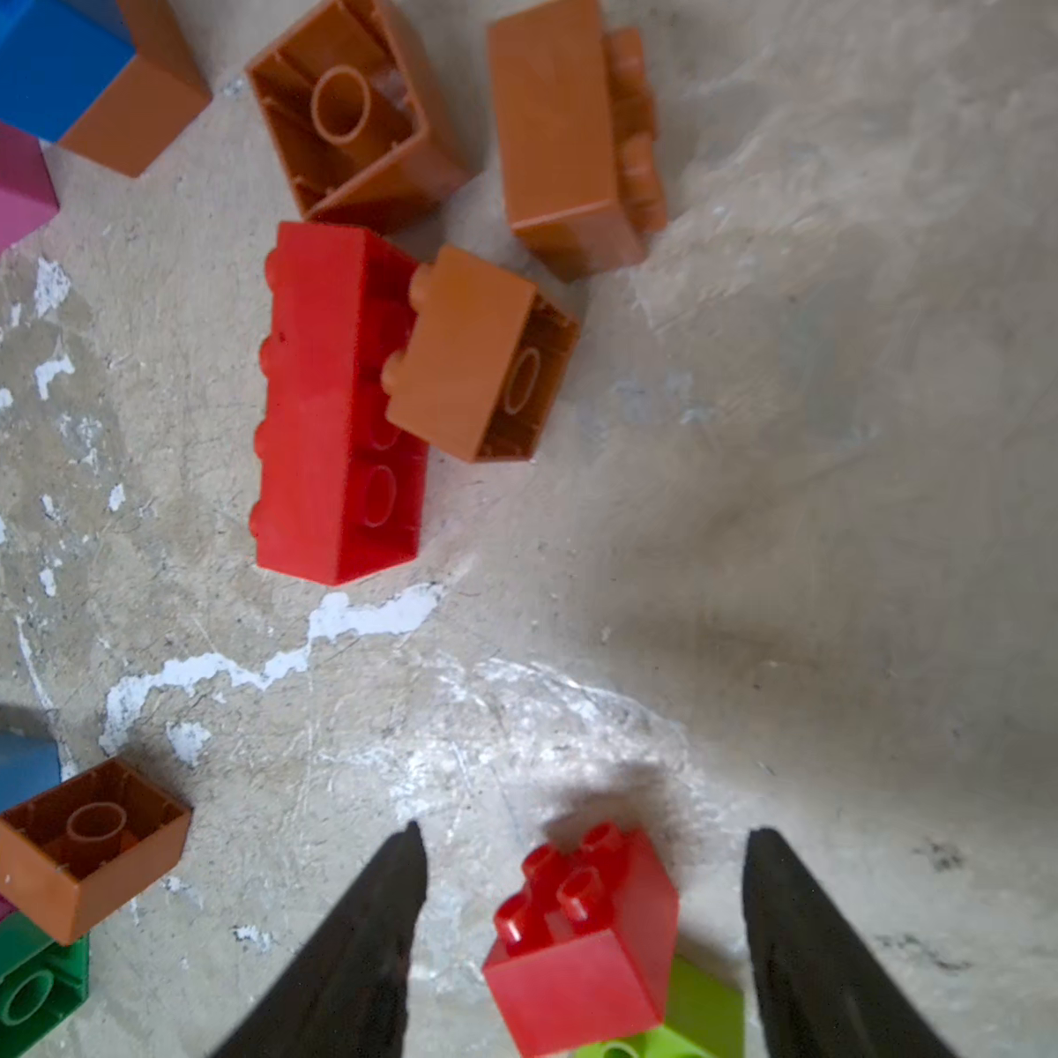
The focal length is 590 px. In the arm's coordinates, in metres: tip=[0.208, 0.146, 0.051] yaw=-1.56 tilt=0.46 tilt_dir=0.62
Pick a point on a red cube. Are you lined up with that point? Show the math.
Red cube: pixel (583, 944)
Spot straight below the gripper: (633, 742)
Gap right in the picture ~ -0.003 m
Gap up in the picture ~ -0.025 m
Picture right, in the arm's axes = (cos(yaw), sin(yaw)) = (cos(-1.56), sin(-1.56)) = (0.011, -1.000)
Picture up, in the arm's axes = (-sin(yaw), cos(yaw)) = (1.000, 0.011)
Move = gap right * picture right + gap up * picture up = -0.003 * (0.011, -1.000) + (-0.025) * (1.000, 0.011) = (-0.025, 0.003) m
Goal = tip + move = (0.208, 0.146) + (-0.025, 0.003) = (0.183, 0.149) m
Length of the move = sqrt((-0.025)**2 + 0.003**2) = 0.025 m
Lined up (within 0.02 m)? 0.025 >= 0.02, so no
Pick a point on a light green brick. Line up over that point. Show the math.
Light green brick: pixel (701, 1007)
Spot straight below the gripper: (633, 742)
Gap right in the picture ~ 0.018 m
Gap up in the picture ~ -0.052 m
Picture right, in the arm's axes = (cos(yaw), sin(yaw)) = (cos(-1.56), sin(-1.56)) = (0.011, -1.000)
Picture up, in the arm's axes = (-sin(yaw), cos(yaw)) = (1.000, 0.011)
Move = gap right * picture right + gap up * picture up = 0.018 * (0.011, -1.000) + (-0.052) * (1.000, 0.011) = (-0.052, -0.019) m
Goal = tip + move = (0.208, 0.146) + (-0.052, -0.019) = (0.156, 0.127) m
Length of the move = sqrt((-0.052)**2 + (-0.019)**2) = 0.055 m
Lined up already (within 0.02 m)? 0.055 >= 0.02, so no
